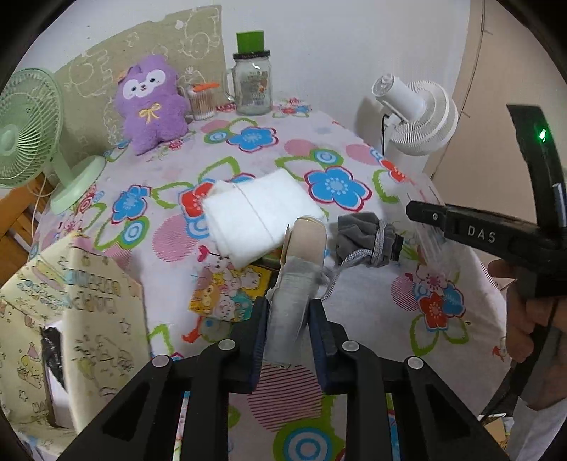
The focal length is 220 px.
Is the distance from the camera to the cotton swab pot at pixel (202, 101) smaller than the distance from the camera to the flowered tablecloth at pixel (248, 156)? no
Which has the larger distance to the camera, point (220, 270) or point (127, 372)? point (220, 270)
Say how far the cartoon-printed pack at pixel (227, 291) is from the grey drawstring pouch at pixel (365, 241). Answer in inches. No need to be exact. 5
The beige cylinder at pixel (307, 241) and the grey drawstring pouch at pixel (365, 241): which is further from the camera? grey drawstring pouch
How far into the scene is the folded white cloth at pixel (259, 213), counting from the camera in inches? No need to be exact. 6
Need depth of the purple plush toy at pixel (152, 106) from the camera. Answer in inches. No need to be exact. 11
